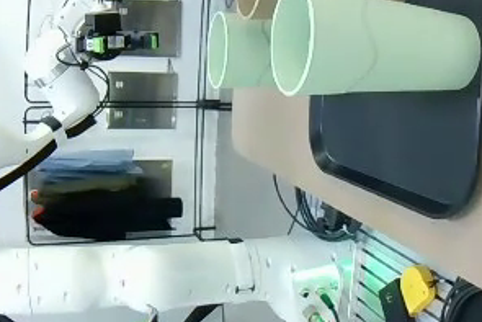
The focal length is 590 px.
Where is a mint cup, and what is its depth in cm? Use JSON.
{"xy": [339, 41], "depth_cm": 41.1}
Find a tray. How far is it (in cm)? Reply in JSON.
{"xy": [412, 147], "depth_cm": 57.2}
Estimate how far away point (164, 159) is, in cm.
412.6
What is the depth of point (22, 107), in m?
3.754
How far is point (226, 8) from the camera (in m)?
4.281
